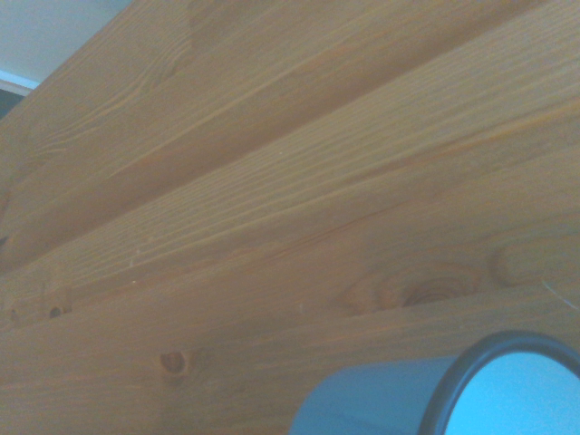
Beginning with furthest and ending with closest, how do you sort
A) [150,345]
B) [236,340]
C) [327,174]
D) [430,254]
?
1. [150,345]
2. [236,340]
3. [327,174]
4. [430,254]

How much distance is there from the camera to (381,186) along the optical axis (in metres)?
0.26

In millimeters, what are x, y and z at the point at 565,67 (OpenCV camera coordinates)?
(105, -59, 209)

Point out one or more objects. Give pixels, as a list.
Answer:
- mug (381, 403)

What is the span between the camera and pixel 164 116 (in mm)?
377

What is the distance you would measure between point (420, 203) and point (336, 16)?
0.370 ft

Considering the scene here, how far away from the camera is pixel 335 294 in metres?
0.27

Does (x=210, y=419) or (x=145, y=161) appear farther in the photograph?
(x=145, y=161)

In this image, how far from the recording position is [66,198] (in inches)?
17.87

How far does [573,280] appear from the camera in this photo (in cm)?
20.0

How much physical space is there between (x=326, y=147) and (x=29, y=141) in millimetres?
351

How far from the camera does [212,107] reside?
34.5 cm

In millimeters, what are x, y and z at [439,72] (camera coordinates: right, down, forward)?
(67, -67, 244)

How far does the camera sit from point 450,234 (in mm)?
232

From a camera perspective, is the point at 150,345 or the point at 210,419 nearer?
the point at 210,419

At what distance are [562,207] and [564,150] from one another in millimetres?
21

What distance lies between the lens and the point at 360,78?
10.70 inches

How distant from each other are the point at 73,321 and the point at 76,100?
18.4 centimetres
